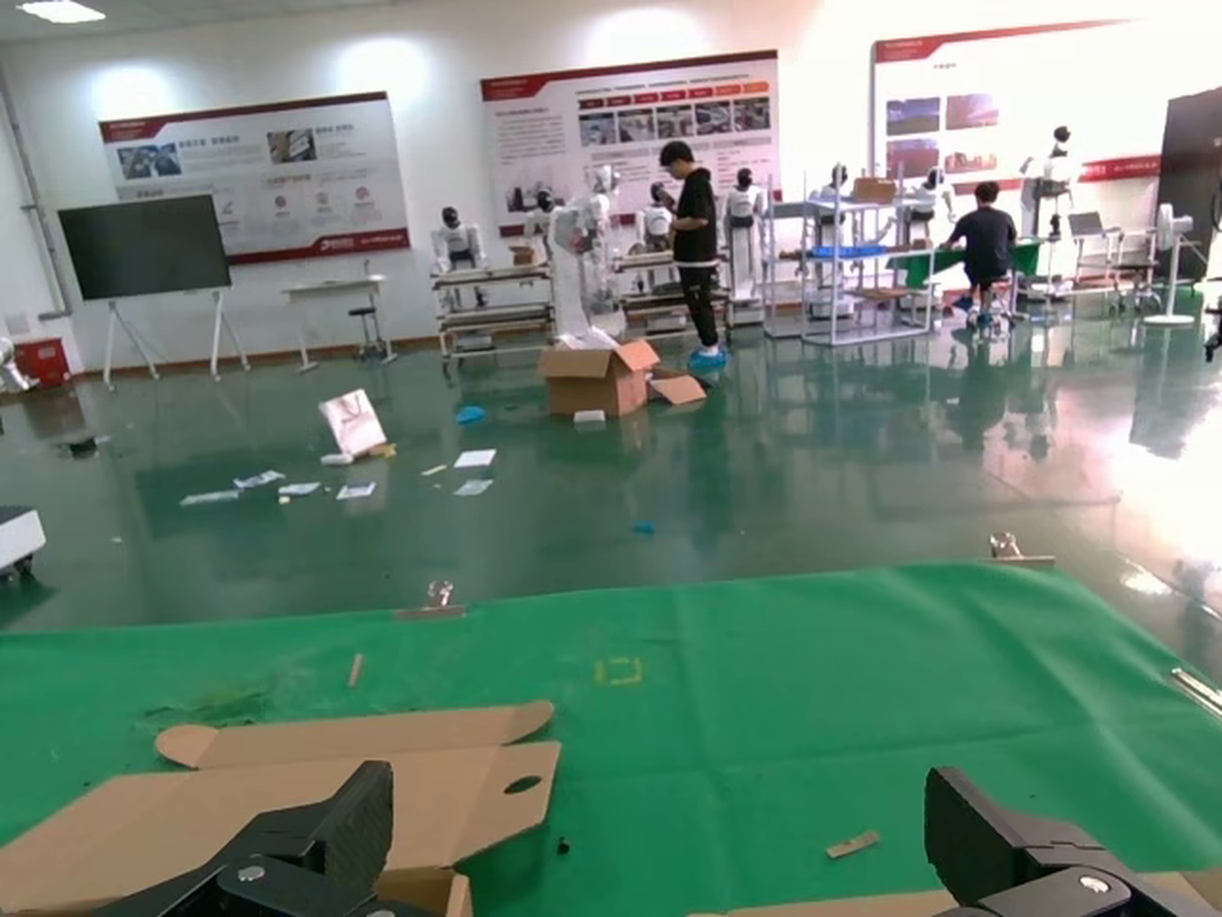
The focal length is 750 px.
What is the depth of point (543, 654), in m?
0.67
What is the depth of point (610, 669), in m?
0.63
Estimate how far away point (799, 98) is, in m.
5.55
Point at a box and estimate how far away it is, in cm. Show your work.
Location: (587, 381)
Edges: (546, 385), (647, 376)
Apparent size = sqrt((647 - 546)^2 + (385 - 376)^2) = 101 px
Real size: about 57.6 cm
Distance from the camera = focal length * real size / apparent size = 750 * 57.6 / 101 = 427.7 cm
